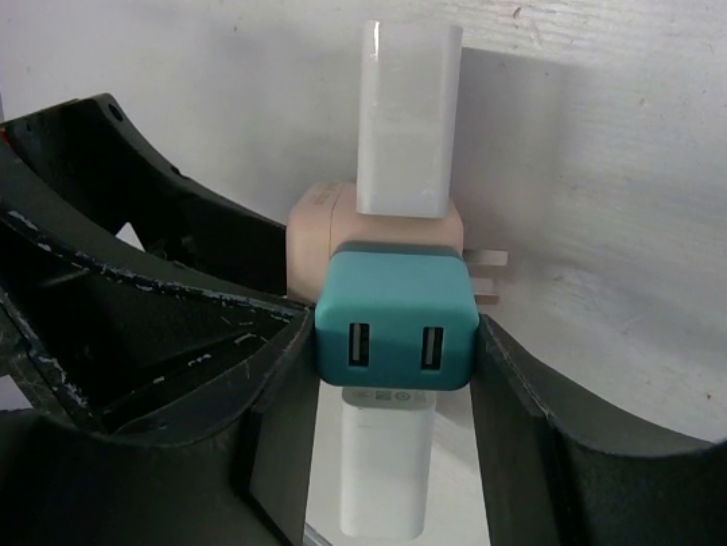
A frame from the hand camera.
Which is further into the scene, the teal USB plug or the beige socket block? beige socket block
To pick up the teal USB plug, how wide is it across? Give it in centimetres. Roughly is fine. 4
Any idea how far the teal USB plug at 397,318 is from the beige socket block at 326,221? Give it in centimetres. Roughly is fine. 5
